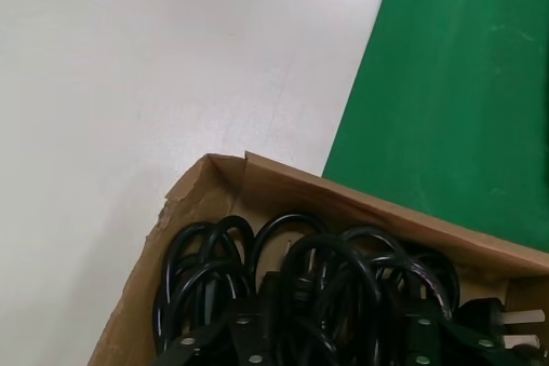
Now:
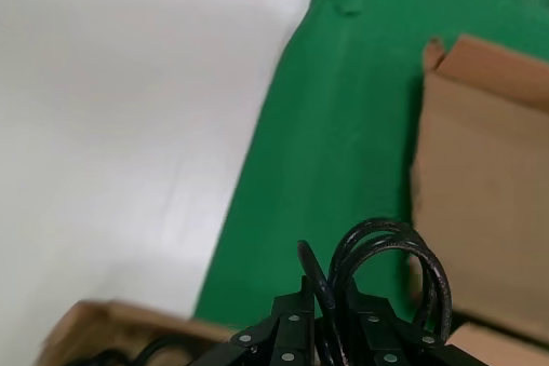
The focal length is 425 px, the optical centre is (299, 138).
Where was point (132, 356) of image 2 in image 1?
[253, 231]
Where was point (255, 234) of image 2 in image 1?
[384, 119]
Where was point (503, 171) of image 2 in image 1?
out of view
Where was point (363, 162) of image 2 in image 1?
[503, 55]
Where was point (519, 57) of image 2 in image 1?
out of view
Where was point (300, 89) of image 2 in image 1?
out of view
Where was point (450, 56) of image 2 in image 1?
out of view
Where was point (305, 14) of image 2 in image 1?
out of view
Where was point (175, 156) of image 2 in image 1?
[292, 31]
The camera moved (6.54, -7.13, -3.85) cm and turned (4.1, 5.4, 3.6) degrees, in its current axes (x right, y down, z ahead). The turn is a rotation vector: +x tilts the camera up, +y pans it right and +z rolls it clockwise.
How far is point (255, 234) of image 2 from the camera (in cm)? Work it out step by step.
Same point in image 1: (384, 119)
Lens distortion: small
Corrected for the turn = (384, 119) rotated by (-4.1, -5.4, -3.6) degrees = (343, 146)
Shift in x = 343 - 255 = 88 px
Pixels from centre = 343 - 299 = 44 px
Depth = (focal length · move right - pixels from centre · move ahead) / shift = (425 · 6.54 - 44 · (-3.85)) / 88 = (2779.5 - (-169.4)) / 88 = 2948.9 / 88 = 33.5 cm
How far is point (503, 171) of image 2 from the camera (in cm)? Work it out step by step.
Same point in image 1: out of view, so can't triangulate
Estimated depth ≈ 41.1 cm
